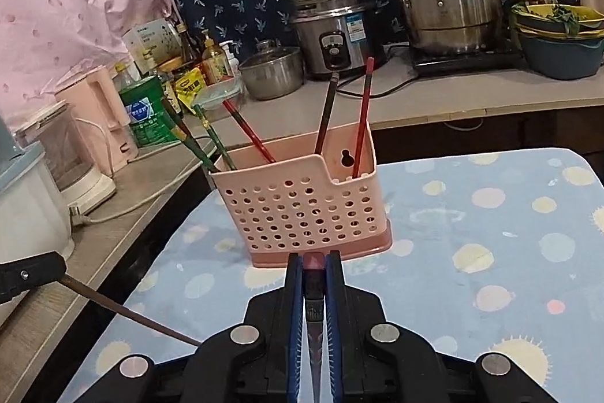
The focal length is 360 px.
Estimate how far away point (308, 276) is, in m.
0.112
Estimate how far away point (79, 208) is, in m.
0.581
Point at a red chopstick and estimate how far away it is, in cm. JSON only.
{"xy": [369, 68], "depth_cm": 39.1}
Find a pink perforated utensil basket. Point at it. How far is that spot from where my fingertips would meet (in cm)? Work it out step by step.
Where the fingertips would meet: at (318, 275), depth ≈ 12.9 cm
Pink perforated utensil basket: at (295, 203), depth ≈ 40.5 cm
Forward = object depth − fingertip depth = 40.5 − 12.9 = 27.6 cm
Right of the fingertips ≈ -2.4 cm
Down from the fingertips ≈ -0.6 cm
Total distance = √(forward² + right² + down²) = √(27.6² + (-2.4)² + (-0.6)²) = 27.7 cm
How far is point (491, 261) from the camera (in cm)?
35.5
